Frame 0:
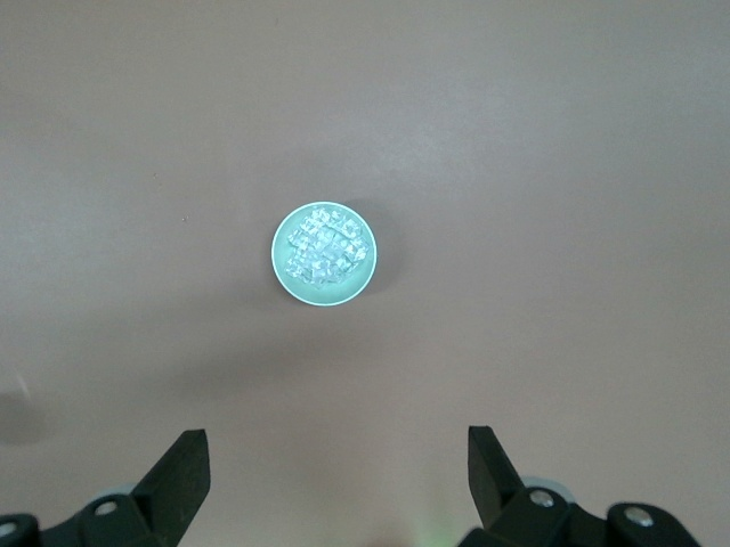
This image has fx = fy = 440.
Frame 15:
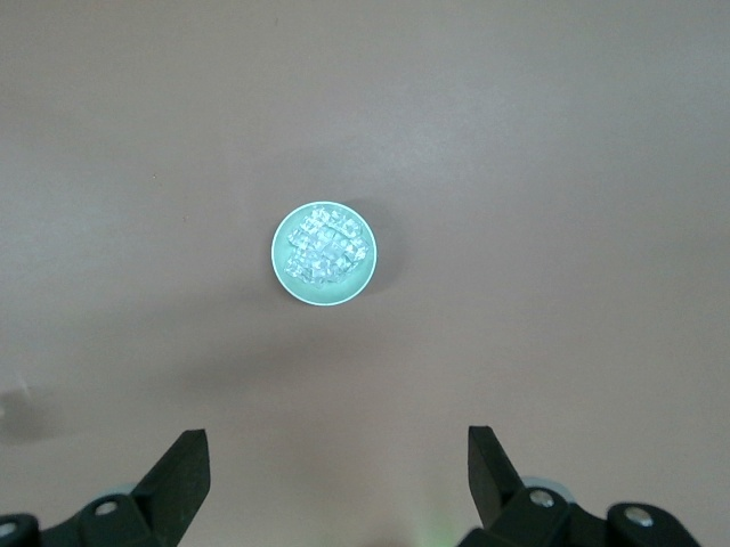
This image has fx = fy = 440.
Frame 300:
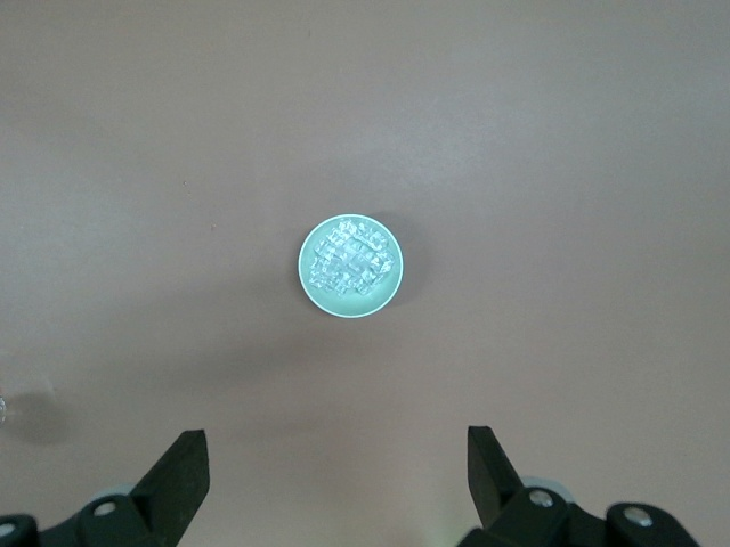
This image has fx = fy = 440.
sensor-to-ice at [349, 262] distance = 590 mm
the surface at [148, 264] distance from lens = 617 mm
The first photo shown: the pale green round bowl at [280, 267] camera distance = 576 mm
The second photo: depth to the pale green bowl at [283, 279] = 571 mm
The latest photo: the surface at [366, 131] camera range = 586 mm
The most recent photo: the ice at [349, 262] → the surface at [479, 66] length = 307 mm
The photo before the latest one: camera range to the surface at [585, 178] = 600 mm
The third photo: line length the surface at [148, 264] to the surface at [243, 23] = 347 mm
